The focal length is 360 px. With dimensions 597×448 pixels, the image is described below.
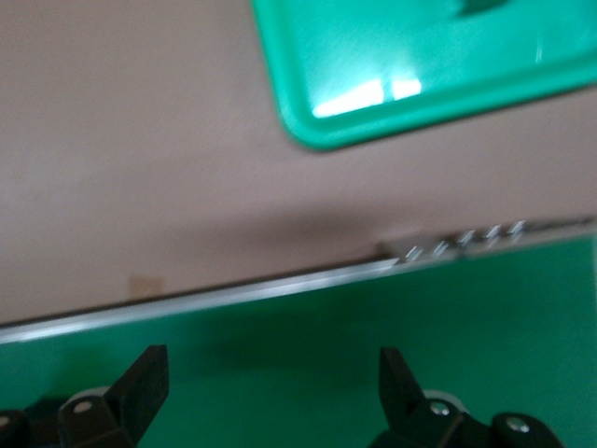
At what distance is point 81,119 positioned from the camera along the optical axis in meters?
0.271

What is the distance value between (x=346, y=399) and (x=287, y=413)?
0.122 ft

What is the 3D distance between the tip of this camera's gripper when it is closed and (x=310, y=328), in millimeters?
50

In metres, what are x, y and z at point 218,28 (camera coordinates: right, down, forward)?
(-0.058, -0.140, 0.254)

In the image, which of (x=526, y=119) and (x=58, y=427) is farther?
(x=526, y=119)

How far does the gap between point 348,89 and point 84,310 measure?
27.3cm

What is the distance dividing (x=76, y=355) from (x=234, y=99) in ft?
0.652

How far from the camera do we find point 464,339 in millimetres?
208

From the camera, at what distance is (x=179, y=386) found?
222mm

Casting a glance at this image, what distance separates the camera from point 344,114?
0.257 meters

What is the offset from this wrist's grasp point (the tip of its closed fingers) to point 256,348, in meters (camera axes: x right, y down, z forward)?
(-0.016, 0.014, 0.051)

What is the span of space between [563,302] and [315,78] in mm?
210

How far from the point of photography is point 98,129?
0.271 metres

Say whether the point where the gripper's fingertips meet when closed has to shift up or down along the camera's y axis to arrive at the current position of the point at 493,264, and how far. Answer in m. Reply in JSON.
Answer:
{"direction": "up", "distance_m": 0.038}

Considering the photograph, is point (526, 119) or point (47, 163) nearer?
point (526, 119)

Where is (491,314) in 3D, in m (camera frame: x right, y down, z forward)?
(0.109, 0.051, 0.205)

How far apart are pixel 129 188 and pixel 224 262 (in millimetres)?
93

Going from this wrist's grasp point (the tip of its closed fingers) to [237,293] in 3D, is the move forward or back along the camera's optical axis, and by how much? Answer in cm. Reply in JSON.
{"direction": "forward", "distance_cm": 5.4}

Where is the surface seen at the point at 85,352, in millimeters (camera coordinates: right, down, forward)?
(-134, 79, 222)

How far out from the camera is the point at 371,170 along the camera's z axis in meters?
0.263

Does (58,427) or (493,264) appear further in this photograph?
(493,264)

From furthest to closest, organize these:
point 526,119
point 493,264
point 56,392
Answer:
1. point 526,119
2. point 56,392
3. point 493,264

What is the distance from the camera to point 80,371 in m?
0.225

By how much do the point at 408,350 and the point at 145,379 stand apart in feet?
0.476

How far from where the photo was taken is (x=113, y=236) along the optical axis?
284 millimetres

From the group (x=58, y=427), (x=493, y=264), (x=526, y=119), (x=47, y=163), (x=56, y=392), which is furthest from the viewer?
(x=47, y=163)

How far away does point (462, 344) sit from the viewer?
0.209 metres
